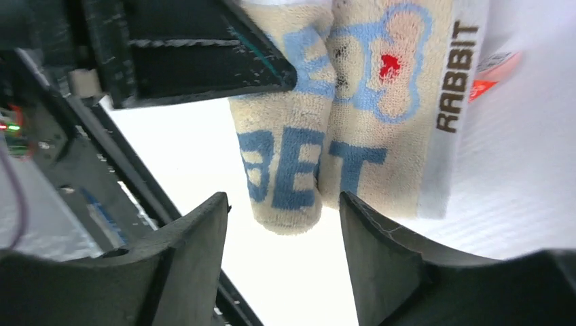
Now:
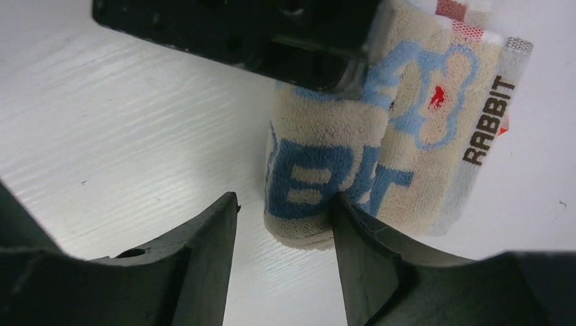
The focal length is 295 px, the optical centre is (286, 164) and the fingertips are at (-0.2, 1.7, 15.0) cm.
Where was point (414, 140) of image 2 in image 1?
[374, 115]
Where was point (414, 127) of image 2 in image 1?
[368, 102]
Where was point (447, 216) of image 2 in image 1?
[431, 195]
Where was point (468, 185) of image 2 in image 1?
[445, 156]
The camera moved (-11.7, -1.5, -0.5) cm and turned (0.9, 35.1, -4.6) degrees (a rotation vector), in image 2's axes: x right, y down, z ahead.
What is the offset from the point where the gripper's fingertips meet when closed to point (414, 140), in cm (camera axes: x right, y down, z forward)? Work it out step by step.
Same point in image 1: (374, 115)
Lens distortion: small
Without the rotation = (374, 115) rotated by (-0.9, -35.1, 4.6) degrees = (191, 119)
Disparity in x = 191 − 414 = -223 px
Pixels from centre = 191 − 286 = -95 px
Depth = (focal length × move right − pixels from centre × move ahead) ÷ disparity = (295 × (-11.7) − (-95) × (-0.5)) ÷ (-223) = (-3451.5 − 47.5) ÷ (-223) = -3499 ÷ (-223) = 15.7 cm
Right of the camera = (x − centre x) × depth ÷ focal length = (414 − 286) × 15.7 ÷ 295 = 6.8 cm
Down from the camera = (y − centre y) × depth ÷ focal length = (140 − 164) × 15.7 ÷ 295 = -1.3 cm
From the fingertips = (right, down, depth) − fingertips = (6.8, -1.3, 15.7) − (-0.2, 1.7, 15.0) = (7.0, -3.0, 0.7) cm
Between the fingers? no
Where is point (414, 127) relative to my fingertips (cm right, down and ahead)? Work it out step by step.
Same point in image 1: (368, 102)
Lens distortion: small
Without the rotation = (368, 102) rotated by (-0.9, -35.1, 4.6) degrees = (186, 105)
Disparity in x = 186 − 414 = -228 px
Pixels from centre = 186 − 286 = -100 px
Depth = (focal length × move right − pixels from centre × move ahead) ÷ disparity = (295 × (-11.7) − (-100) × (-0.5)) ÷ (-228) = (-3451.5 − 50) ÷ (-228) = -3501.5 ÷ (-228) = 15.4 cm
Right of the camera = (x − centre x) × depth ÷ focal length = (414 − 286) × 15.4 ÷ 295 = 6.7 cm
Down from the camera = (y − centre y) × depth ÷ focal length = (127 − 164) × 15.4 ÷ 295 = -1.9 cm
From the fingertips = (right, down, depth) − fingertips = (6.7, -1.9, 15.4) − (-0.2, 1.7, 15.0) = (6.9, -3.6, 0.4) cm
Between the fingers? no
